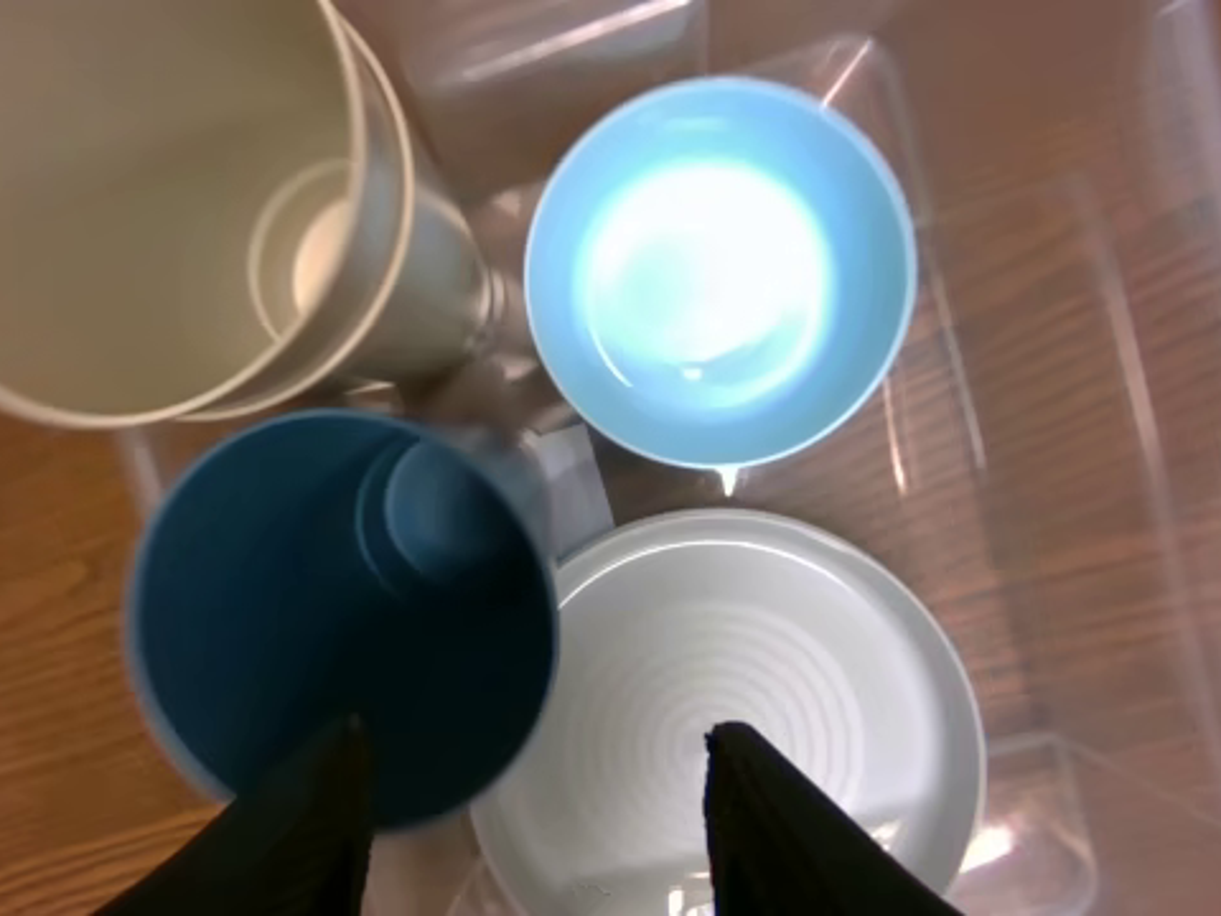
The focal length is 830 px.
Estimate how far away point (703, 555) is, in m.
0.31
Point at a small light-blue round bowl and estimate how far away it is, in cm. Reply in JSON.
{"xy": [721, 253], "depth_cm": 28.8}
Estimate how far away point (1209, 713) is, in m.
0.26
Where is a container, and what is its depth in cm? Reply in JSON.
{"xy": [1069, 479], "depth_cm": 31.7}
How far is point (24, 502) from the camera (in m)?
0.36
